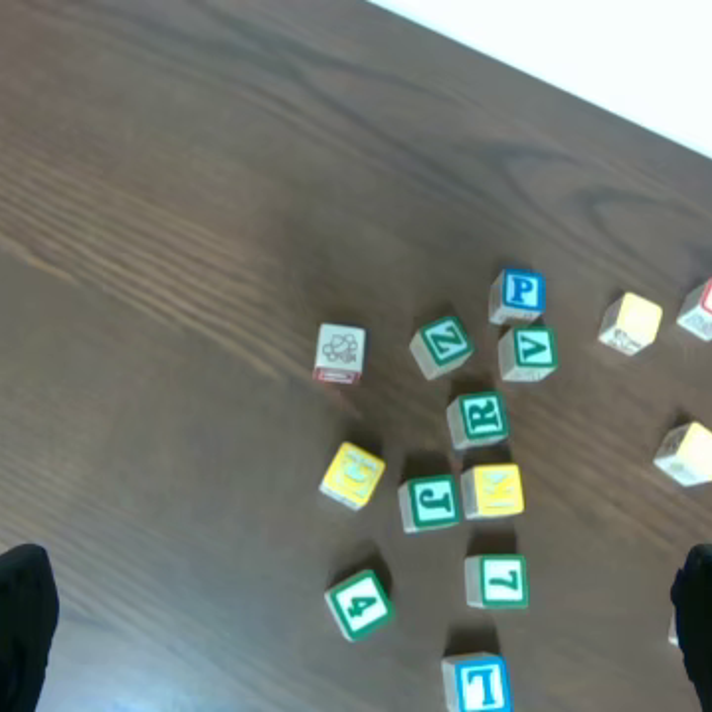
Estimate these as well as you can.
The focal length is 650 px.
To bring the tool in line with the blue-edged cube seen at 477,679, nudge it right.
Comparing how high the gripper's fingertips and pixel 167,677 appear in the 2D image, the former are higher.
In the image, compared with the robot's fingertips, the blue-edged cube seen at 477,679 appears lower.
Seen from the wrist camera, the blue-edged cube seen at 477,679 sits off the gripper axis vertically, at 0.256m down.
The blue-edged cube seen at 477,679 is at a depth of 0.368m.
